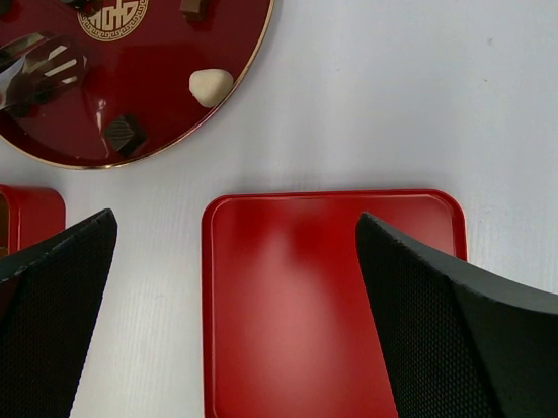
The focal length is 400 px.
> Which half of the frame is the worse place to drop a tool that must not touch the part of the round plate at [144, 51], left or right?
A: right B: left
B
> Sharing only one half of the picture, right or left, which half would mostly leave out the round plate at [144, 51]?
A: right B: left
A
